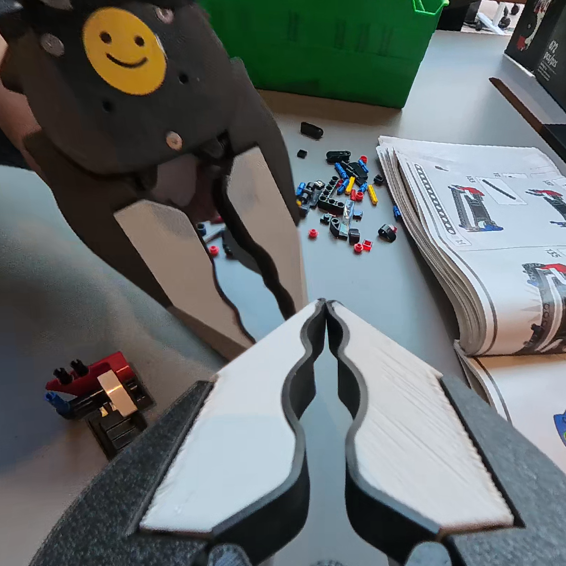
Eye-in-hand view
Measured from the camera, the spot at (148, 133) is 16.3 cm away.
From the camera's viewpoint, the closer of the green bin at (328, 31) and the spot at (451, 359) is the spot at (451, 359).
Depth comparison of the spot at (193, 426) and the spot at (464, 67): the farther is the spot at (464, 67).
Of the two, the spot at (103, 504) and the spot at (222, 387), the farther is the spot at (222, 387).
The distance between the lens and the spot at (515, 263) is 25.3 cm.
